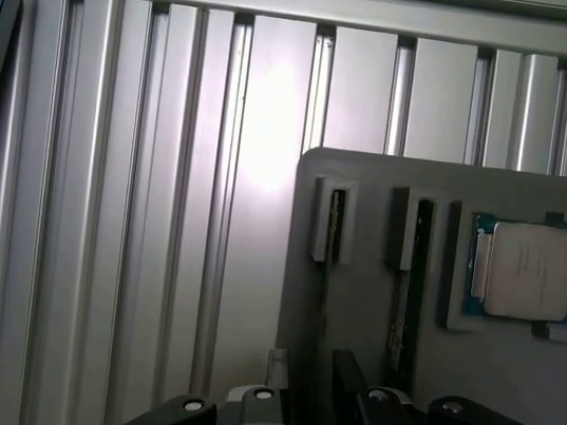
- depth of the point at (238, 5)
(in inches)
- 7.6 inches
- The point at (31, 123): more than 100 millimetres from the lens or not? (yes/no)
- yes
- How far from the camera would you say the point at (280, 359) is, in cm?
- 14.3 centimetres
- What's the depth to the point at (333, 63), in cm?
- 19.5 centimetres
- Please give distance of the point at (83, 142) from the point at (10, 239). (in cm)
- 5.8 centimetres
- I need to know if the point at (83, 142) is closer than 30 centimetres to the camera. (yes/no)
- yes
